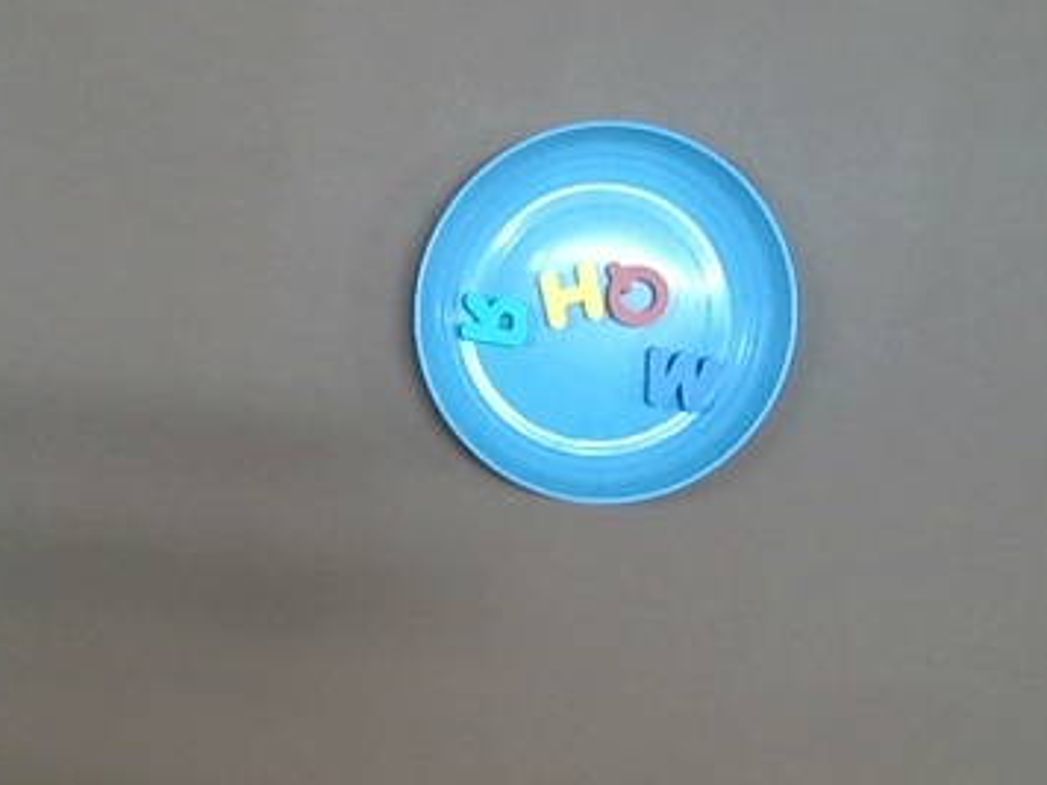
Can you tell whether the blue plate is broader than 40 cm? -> no
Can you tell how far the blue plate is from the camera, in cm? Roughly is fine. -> Roughly 60 cm.
